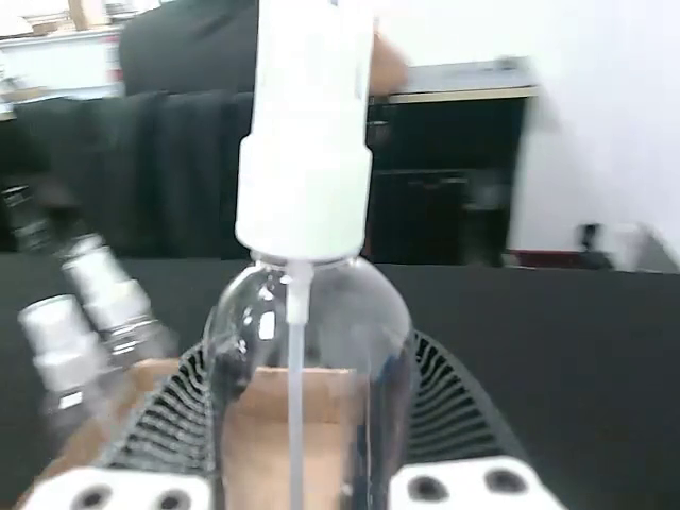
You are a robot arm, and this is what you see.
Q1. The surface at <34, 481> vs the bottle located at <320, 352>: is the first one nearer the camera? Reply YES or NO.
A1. NO.

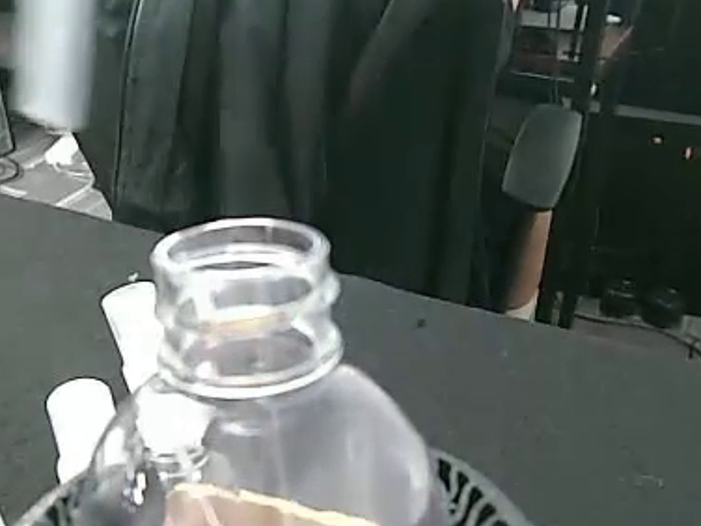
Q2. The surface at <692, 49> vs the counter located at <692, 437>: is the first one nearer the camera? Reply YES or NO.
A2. NO.

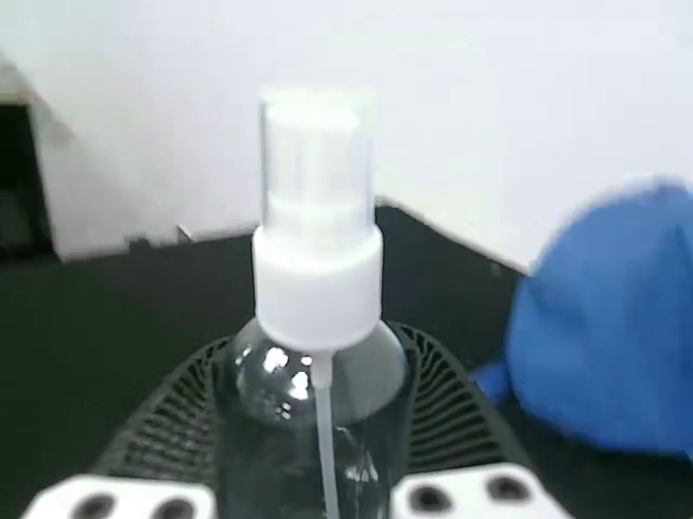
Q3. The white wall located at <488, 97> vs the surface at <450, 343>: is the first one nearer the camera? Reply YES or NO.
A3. NO.

